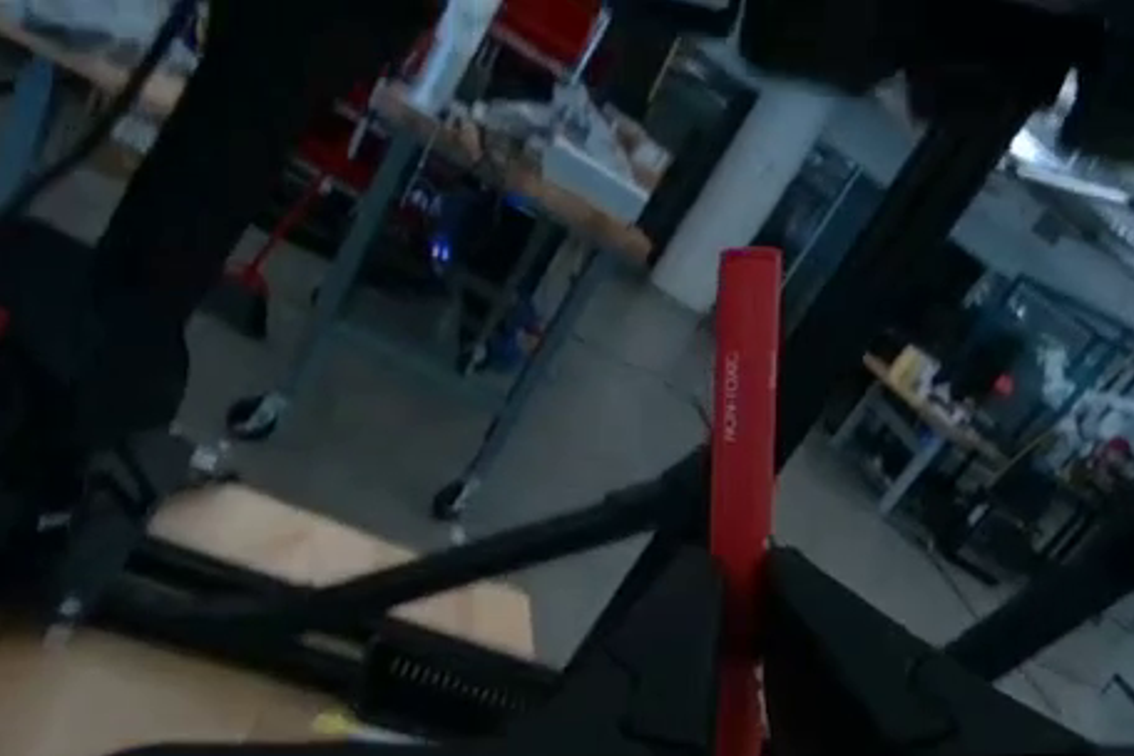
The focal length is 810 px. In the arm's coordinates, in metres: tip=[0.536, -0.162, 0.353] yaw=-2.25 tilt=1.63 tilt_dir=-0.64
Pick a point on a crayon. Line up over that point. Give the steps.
Crayon: at (734, 533)
Going straight down, the gripper lands at: (746, 592)
Error right in the image ~ -0.006 m
Error up in the image ~ 0.001 m
Image right, in the arm's axes = (cos(yaw), sin(yaw)) = (cos(-2.25), sin(-2.25)) = (-0.628, -0.778)
Image up, in the arm's axes = (-sin(yaw), cos(yaw)) = (0.778, -0.628)
Move = error right * image right + error up * image up = -0.006 * (-0.628, -0.778) + 0.001 * (0.778, -0.628) = (0.005, 0.004) m
Target = tip + move = (0.536, -0.162) + (0.005, 0.004) = (0.541, -0.158) m
Length of the move = sqrt(0.005**2 + 0.004**2) = 0.006 m
Already lined up (within 0.02 m)? 0.006 < 0.02, so yes
